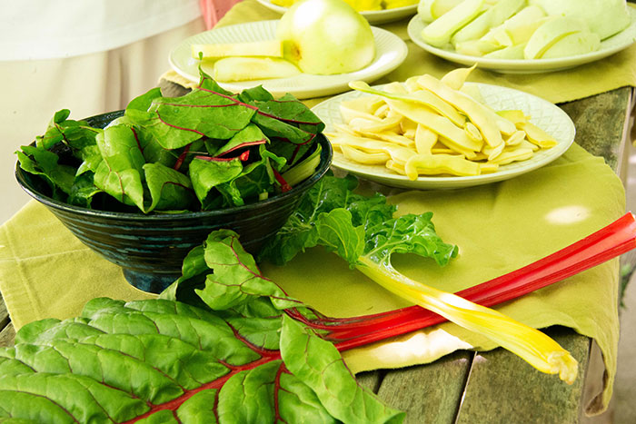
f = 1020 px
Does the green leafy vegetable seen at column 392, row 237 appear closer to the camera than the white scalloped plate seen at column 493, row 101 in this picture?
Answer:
Yes
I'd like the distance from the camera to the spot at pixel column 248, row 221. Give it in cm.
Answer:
73.9 cm
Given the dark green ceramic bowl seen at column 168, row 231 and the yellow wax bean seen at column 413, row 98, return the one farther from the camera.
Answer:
The yellow wax bean
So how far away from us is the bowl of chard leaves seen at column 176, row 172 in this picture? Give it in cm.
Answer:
72.3 cm
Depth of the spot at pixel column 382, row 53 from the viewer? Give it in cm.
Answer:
125.0 cm
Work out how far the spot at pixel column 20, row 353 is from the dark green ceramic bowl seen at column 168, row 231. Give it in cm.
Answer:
13.6 cm
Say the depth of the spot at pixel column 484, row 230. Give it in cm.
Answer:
86.9 cm
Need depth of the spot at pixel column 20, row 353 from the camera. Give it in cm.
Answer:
64.6 cm
